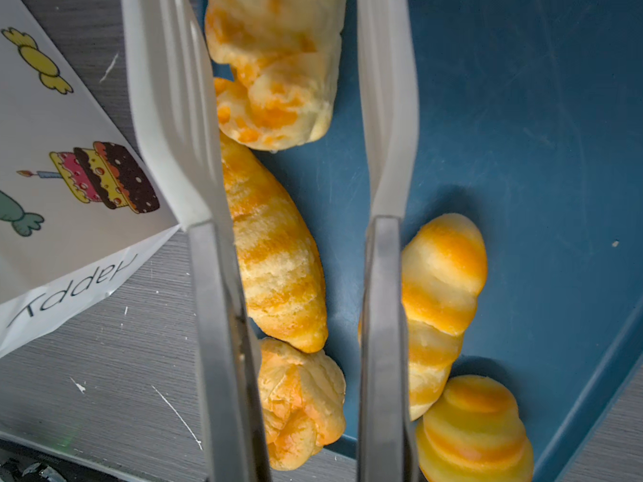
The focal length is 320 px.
- so is the croissant seen at 443,259 left of the tool tip or what
Return JSON.
- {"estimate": false}
- How far ahead, along the approach direction, is the pastry seen at 300,381 from the gripper fingers (centimetres)? Return JSON.
- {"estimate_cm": 8.7}
- Exercise: find the lateral displacement from the fingertips to the pastry seen at 300,381. [centimetres] Return JSON. Use signs: + is left.
- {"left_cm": 0.8}
- If we only count the gripper's forward direction, how far is the croissant seen at 443,259 from the fingertips (centimetres)? Return JSON.
- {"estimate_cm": 8.5}
- To center the gripper's aim on the croissant seen at 443,259, which vertical direction in the camera picture? Return JSON.
- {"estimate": "up"}
